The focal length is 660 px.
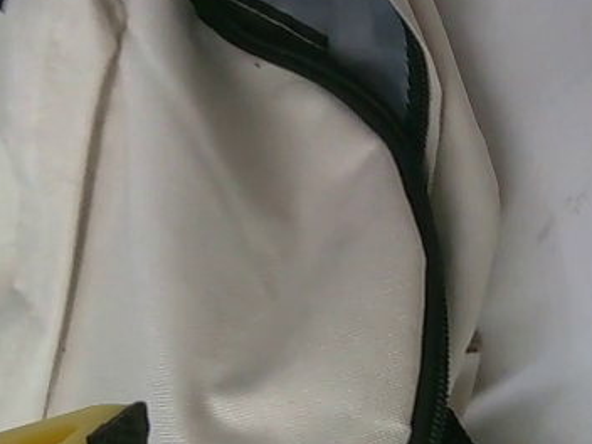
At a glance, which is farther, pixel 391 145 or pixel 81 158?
pixel 81 158

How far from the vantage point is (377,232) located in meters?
0.181

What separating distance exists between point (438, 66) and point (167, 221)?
0.300ft

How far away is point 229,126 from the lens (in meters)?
0.214

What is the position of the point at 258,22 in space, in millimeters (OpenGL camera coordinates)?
(-13, 68, -227)

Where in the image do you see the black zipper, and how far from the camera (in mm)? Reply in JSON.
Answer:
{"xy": [436, 306], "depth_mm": 172}

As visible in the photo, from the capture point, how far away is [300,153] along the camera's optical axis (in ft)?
0.676

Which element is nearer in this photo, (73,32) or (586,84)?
(586,84)

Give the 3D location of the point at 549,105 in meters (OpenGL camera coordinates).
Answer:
(0.071, 0.033, -0.177)

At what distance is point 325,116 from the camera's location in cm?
20.4

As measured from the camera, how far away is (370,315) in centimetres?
17.6

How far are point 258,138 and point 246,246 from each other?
3.7cm

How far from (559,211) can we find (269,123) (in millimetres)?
94

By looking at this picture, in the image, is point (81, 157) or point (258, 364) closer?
point (258, 364)

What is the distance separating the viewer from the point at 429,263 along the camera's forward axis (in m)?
0.174

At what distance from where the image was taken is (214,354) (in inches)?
7.28

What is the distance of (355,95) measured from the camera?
0.642 ft

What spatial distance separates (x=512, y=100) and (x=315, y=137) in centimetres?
6.0
